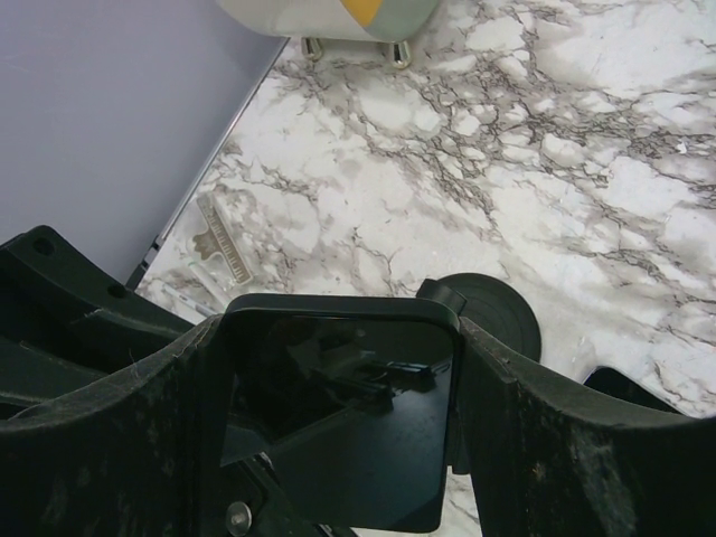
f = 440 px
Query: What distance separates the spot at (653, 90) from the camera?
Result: The spot at (653, 90) sits about 34.6 centimeters away.
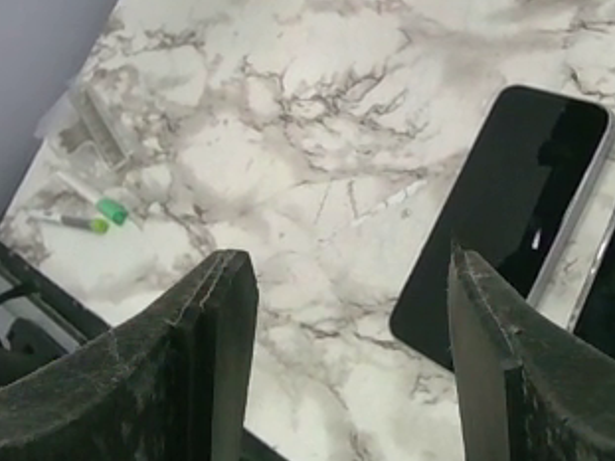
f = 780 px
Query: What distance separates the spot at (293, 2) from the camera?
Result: The spot at (293, 2) sits about 56.8 centimeters away.
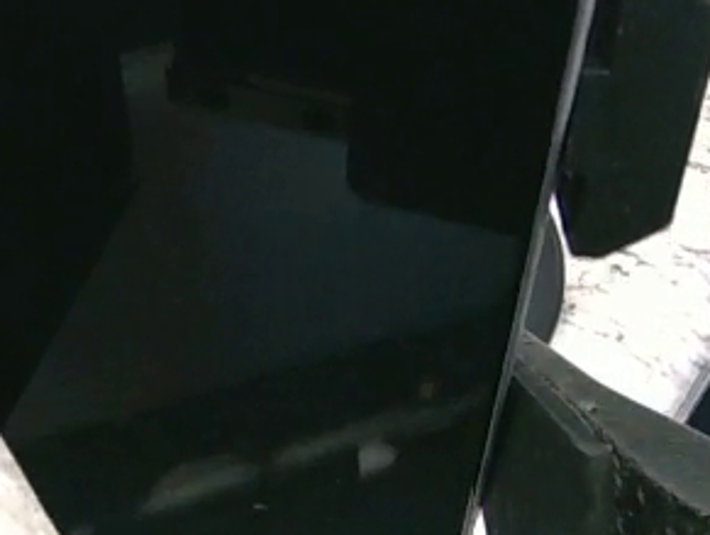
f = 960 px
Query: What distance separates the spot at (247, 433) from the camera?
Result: The spot at (247, 433) sits about 12.3 centimeters away.
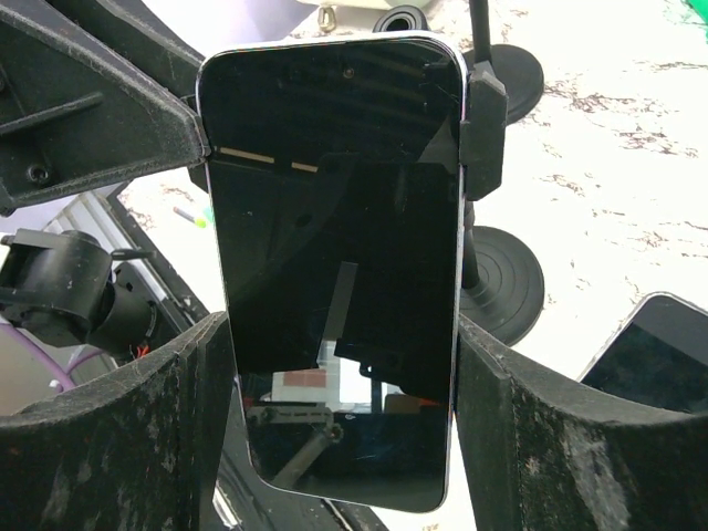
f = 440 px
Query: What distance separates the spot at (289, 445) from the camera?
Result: The spot at (289, 445) sits about 14.4 centimeters away.
